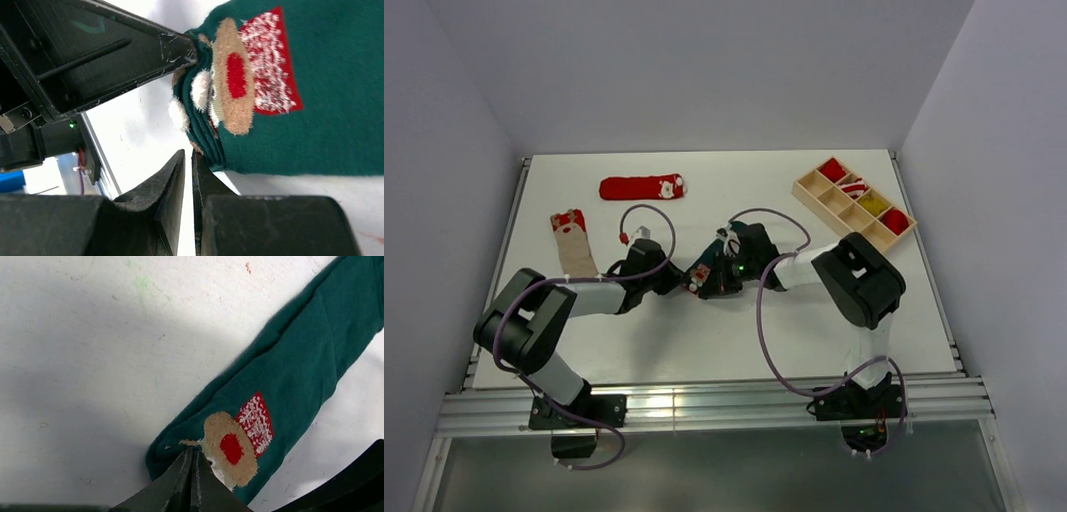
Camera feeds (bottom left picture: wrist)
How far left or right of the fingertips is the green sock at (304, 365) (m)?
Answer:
right: 0.072 meters
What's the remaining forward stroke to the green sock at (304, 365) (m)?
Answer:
0.075 meters
